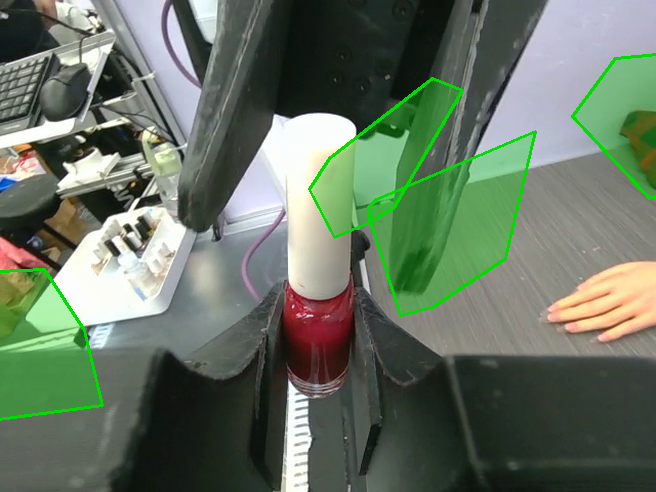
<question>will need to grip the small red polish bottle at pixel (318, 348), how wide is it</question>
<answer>My estimate is 0.6 in.</answer>
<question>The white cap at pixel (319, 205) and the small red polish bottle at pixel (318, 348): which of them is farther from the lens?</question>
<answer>Probably the small red polish bottle.</answer>
